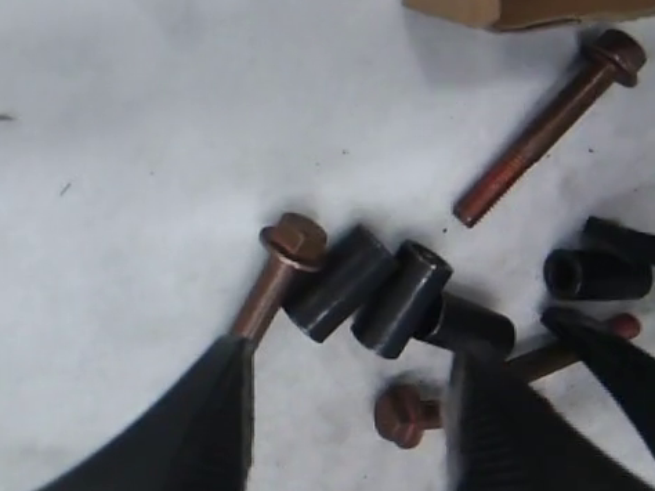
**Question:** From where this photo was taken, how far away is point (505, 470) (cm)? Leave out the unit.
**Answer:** 8.8

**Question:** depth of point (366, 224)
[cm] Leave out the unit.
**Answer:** 20.8

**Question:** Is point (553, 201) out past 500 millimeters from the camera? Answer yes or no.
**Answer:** no

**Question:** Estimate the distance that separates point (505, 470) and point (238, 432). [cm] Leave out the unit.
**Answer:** 4.0

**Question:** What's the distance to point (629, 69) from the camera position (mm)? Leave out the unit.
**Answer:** 195

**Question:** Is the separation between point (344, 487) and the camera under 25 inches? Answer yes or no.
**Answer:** yes

